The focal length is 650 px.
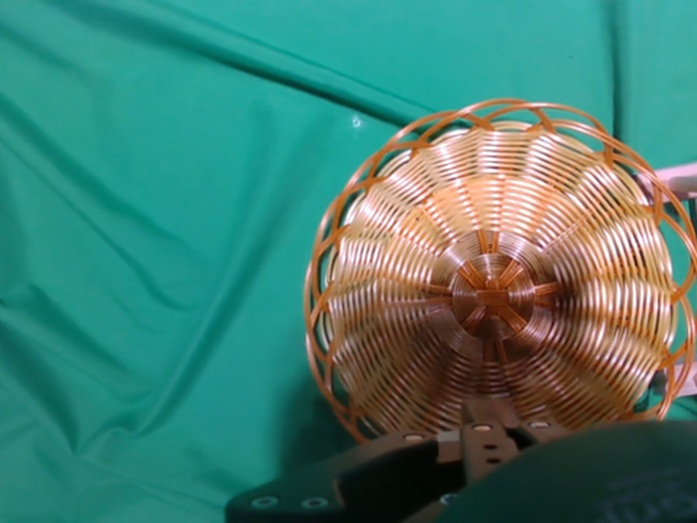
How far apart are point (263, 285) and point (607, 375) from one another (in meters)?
0.208

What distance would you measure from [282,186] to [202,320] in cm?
9.1

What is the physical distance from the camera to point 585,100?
1.227ft

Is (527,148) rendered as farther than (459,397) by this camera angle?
No

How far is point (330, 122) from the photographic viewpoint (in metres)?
0.375

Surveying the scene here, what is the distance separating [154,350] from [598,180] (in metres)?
0.272

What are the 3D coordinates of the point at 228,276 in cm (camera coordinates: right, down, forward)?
(-6.9, 0.9, 38.4)

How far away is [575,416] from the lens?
38.5 cm

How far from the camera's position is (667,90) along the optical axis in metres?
0.374

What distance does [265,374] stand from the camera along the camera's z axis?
0.390 m

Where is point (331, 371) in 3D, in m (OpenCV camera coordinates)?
(-0.009, 0.062, 0.370)

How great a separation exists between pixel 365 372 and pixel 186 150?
0.529ft

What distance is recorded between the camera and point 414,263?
37.9cm

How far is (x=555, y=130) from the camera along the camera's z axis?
0.355 metres

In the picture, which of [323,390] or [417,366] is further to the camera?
[417,366]

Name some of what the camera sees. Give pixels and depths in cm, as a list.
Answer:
- dish [498,276]: 38.3 cm

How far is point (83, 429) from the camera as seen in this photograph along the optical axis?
38.9 cm
